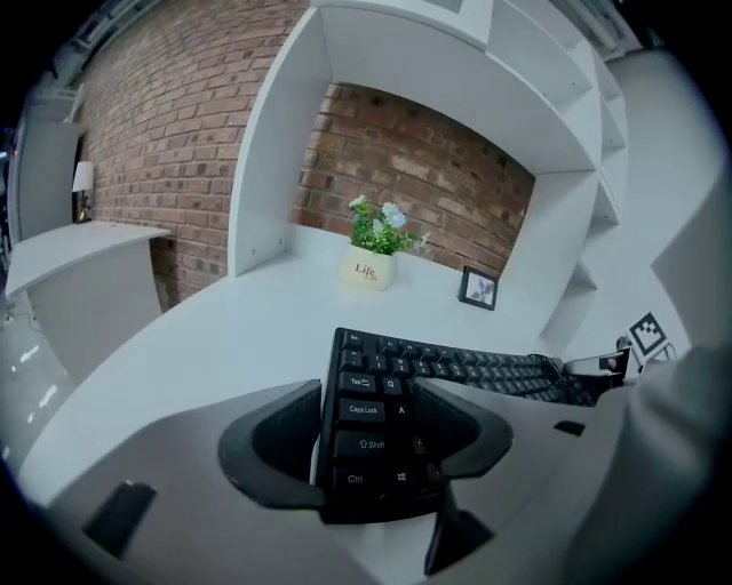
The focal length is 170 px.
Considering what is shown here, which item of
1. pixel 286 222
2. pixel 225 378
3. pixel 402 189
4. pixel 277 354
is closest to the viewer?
pixel 225 378

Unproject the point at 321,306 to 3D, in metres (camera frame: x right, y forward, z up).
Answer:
(-0.066, 0.252, -0.021)

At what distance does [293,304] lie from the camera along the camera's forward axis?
23.4 centimetres

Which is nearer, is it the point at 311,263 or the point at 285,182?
the point at 285,182

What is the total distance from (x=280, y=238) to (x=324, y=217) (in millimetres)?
158

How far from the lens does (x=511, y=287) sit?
0.459 metres

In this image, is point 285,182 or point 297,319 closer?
point 297,319

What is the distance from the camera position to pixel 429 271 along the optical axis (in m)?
0.498

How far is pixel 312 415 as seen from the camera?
3.59 inches

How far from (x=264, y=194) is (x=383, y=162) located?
1.164ft

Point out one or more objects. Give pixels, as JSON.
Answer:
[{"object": "keyboard", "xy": [458, 369]}]

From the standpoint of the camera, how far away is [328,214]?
0.487 meters

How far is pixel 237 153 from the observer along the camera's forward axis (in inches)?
14.90

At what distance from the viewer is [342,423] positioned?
8.7 centimetres

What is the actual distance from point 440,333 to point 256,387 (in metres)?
0.268

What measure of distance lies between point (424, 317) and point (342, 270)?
19.4 centimetres

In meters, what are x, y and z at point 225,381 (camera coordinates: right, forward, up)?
(-0.115, 0.109, -0.073)

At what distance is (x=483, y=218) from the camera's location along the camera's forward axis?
50.8 centimetres
